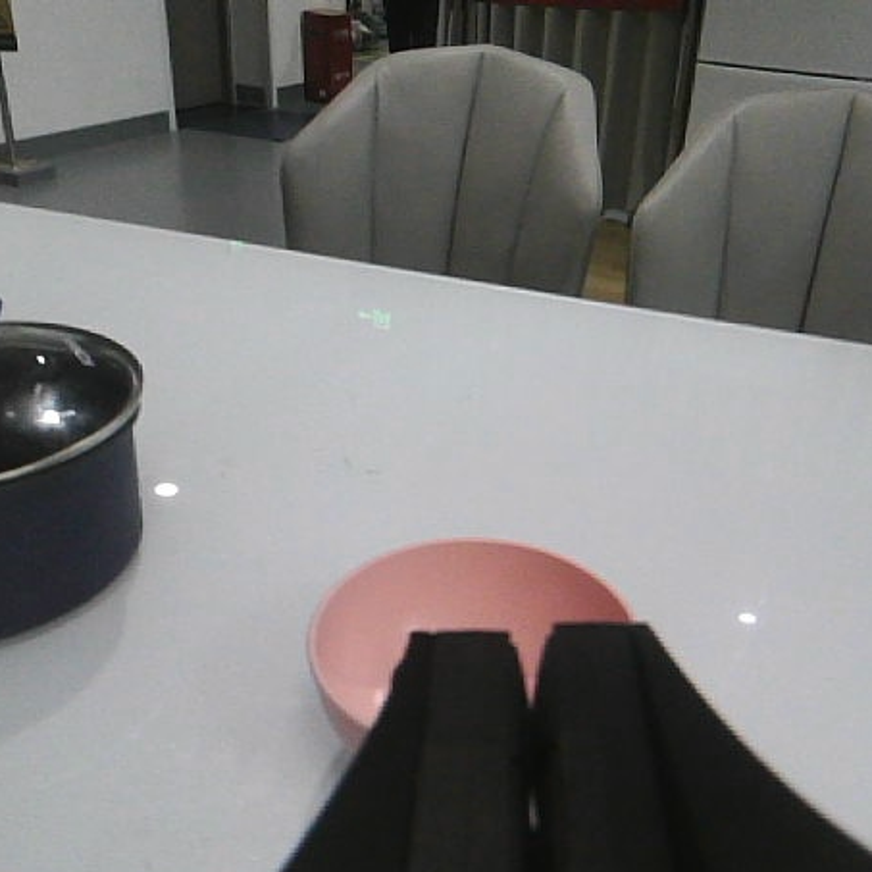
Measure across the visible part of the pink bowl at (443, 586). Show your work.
True span ~ 12.6 cm
Opposite edges: (313, 667), (598, 579)
Span in the image = sqrt((598 - 313)**2 + (667 - 579)**2) = 298 px
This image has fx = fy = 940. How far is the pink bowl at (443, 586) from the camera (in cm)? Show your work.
Depth = focal length * true span / span in the image = 940 * 12.6 / 298 = 39.7 cm
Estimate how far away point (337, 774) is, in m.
0.385
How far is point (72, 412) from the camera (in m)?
0.451
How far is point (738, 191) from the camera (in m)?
1.255
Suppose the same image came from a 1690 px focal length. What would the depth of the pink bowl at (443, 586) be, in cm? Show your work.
Depth = focal length * true span / span in the image = 1690 * 12.6 / 298 = 71.5 cm
